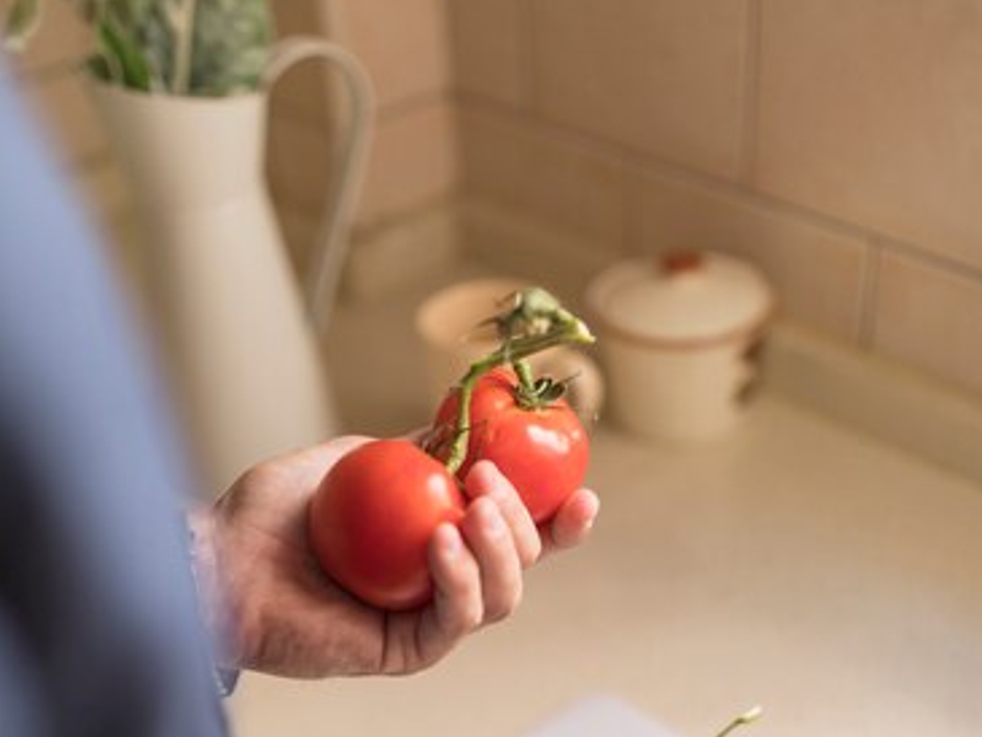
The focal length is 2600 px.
Prompt: Estimate the camera's range to the red tomato located at (383, 520). I need it in m. A rough figure will do. Answer in a sentence.
Response: I'd say 1.1m.

Prompt: What's the z-distance of the jar lid from the camera (m)? A rough figure will do. Tell me briefly.
Response: 1.5m from the camera.

Prompt: Pick the farther one: the surface at (386, 472) or the surface at (854, 326). Tell me briefly.
Response: The surface at (854, 326), by depth.

Prompt: Give me the depth of the white ceramic pitcher. I need it in m. A rough figure will do. Answer in a sentence.
Response: I'd estimate 1.4m.

Prompt: Which has the larger distance to the camera, the surface at (25, 305) or the surface at (195, 275)? Answer in a sentence.
Response: It would be the surface at (195, 275).

Prompt: Give me the direct distance from the white ceramic pitcher located at (235, 256) to the jar lid located at (682, 297). I need it in m. A rough figure will do. Tell me briefly.
Response: Best guess: 0.3m.

